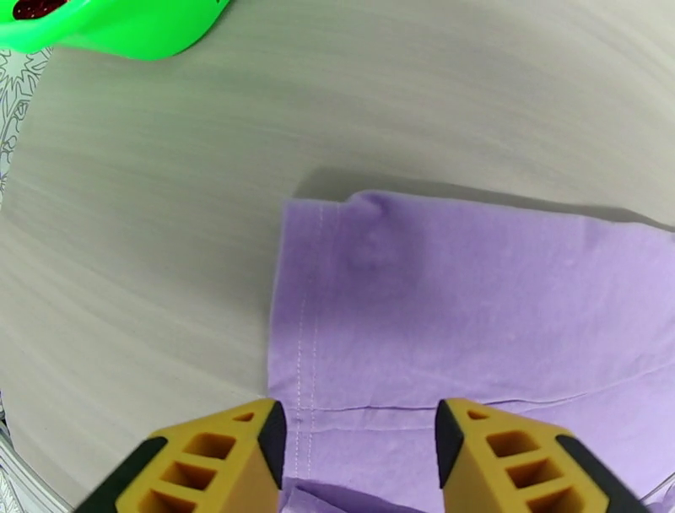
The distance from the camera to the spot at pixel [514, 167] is 15.3 cm.
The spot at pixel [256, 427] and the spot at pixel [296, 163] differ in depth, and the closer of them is the spot at pixel [256, 427].
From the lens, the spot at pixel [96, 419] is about 15.4 cm away.
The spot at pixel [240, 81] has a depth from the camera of 15.7 cm.
